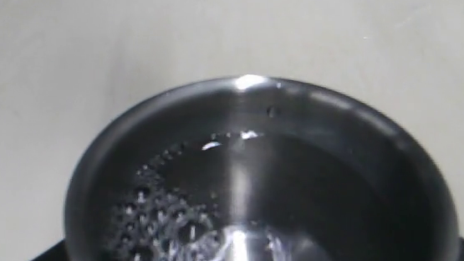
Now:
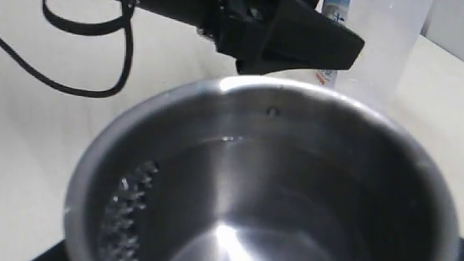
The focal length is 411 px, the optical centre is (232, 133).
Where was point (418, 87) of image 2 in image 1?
out of view
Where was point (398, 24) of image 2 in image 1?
out of view
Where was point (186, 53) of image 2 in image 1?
[350, 14]
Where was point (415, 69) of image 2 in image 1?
out of view
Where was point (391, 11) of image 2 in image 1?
out of view
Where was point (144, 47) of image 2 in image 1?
[301, 4]
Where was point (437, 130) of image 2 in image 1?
out of view
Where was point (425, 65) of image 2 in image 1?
out of view
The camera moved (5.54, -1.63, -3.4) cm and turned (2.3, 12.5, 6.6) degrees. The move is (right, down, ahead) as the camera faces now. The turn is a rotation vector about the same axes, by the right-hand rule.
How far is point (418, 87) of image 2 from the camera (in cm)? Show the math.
Match in image 1: out of view, so can't triangulate
Estimated depth ≈ 39.6 cm
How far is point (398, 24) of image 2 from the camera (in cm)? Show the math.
Match in image 1: out of view, so can't triangulate
Estimated depth ≈ 30.0 cm
